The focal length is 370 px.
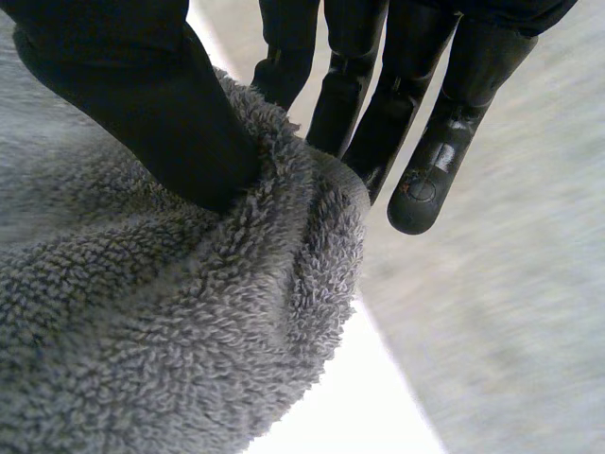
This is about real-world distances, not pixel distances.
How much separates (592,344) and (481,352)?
0.435 feet

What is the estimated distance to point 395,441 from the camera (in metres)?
0.503

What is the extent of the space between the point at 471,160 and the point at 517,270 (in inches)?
6.66

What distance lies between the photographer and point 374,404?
0.508 meters

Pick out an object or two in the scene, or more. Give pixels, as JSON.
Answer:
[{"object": "fluffy towel", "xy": [171, 323]}]

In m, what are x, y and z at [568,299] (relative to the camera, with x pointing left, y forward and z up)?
(-0.356, 0.487, -0.100)

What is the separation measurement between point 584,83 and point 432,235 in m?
0.275

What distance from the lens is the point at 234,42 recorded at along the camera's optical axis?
75.2cm

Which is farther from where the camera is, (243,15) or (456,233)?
(243,15)

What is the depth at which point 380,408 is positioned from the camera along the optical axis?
514mm

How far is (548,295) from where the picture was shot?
1.633ft

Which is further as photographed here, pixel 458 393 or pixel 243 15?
pixel 243 15

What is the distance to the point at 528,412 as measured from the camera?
0.512 m

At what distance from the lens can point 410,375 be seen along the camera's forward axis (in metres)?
0.591

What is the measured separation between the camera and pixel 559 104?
1.601 ft

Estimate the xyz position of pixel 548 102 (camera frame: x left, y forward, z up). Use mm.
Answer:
(-334, 494, 162)

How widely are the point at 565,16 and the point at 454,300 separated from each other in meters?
0.409
